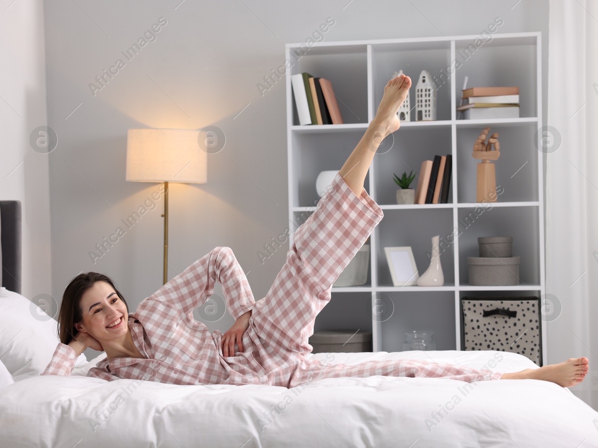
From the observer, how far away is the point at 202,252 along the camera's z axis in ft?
9.92

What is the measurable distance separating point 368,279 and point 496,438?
6.09 feet

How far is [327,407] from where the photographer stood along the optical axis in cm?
109

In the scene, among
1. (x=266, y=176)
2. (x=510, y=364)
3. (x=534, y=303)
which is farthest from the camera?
(x=266, y=176)

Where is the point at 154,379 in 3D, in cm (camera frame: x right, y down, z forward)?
(-39, 42, 152)

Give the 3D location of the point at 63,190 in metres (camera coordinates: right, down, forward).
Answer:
(-1.28, -0.18, 3.09)

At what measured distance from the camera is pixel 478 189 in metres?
2.67

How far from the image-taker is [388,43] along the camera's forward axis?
2.64 metres

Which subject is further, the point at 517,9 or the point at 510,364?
the point at 517,9

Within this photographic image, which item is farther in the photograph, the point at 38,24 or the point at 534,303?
the point at 38,24

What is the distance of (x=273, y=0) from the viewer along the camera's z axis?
296 centimetres

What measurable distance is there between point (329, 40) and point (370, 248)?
108 cm

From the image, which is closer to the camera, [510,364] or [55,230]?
[510,364]

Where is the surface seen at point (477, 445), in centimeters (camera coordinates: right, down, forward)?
(32, 40, 103)

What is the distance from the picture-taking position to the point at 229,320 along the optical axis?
3.01 m

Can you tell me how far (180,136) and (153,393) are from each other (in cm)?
172

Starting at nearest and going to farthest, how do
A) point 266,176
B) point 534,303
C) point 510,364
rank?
1. point 510,364
2. point 534,303
3. point 266,176

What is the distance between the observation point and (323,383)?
1344mm

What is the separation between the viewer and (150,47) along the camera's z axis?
9.99ft

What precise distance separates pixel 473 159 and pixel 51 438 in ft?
7.59

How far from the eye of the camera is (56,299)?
10.1 ft

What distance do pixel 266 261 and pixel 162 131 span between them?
0.84m

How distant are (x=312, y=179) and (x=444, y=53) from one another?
91 cm
